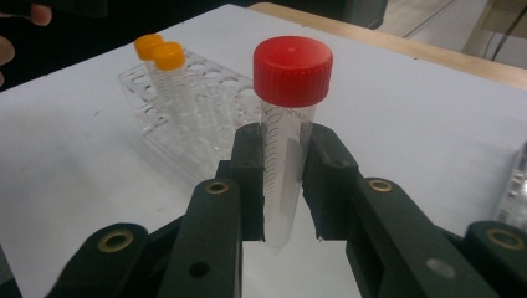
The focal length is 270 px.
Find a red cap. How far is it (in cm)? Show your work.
Pixel: (293, 58)
Endpoints: (254, 72), (329, 72)
Apparent size = 329 − 254 = 75 px
Physical size ≈ 1.8 cm
Distance from the camera = focal length × physical size ÷ apparent size = 270 × 1.8 ÷ 75 = 6.5 cm
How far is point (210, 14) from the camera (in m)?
0.548
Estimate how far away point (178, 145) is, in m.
0.279
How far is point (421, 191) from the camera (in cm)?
23.6
